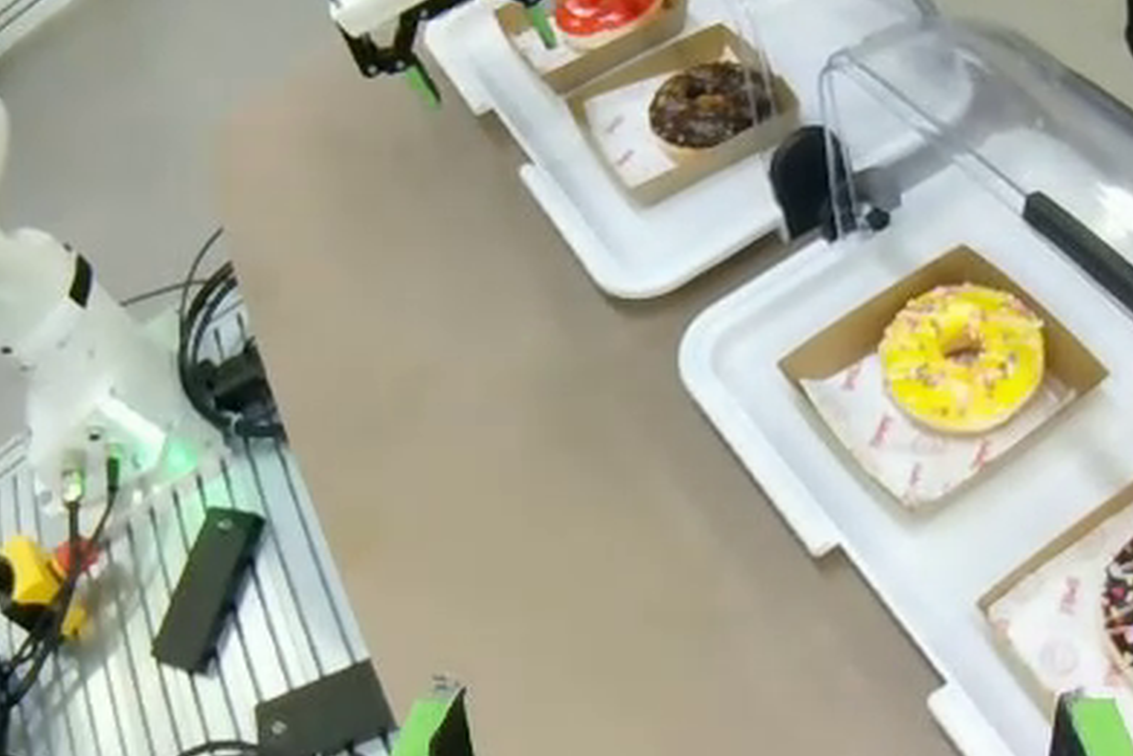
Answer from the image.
In screen terms, is the chocolate sprinkled donut at (717, 99) up or down from the yellow donut at (960, 351)?
=> up
Relative to the red donut at (601, 4), tell me if the yellow donut at (960, 351) is right or left in the image.
=> right
Across the image, toward the yellow donut at (960, 351), which way does the chocolate sprinkled donut at (717, 99) need to go? Left or right?
=> right
Would the yellow donut at (960, 351) be narrow enough for fingers opened to 9 in? (yes/no)
=> Yes
can you tell me if the yellow donut at (960, 351) is down or up from the red donut at (601, 4) in the picture?
=> down
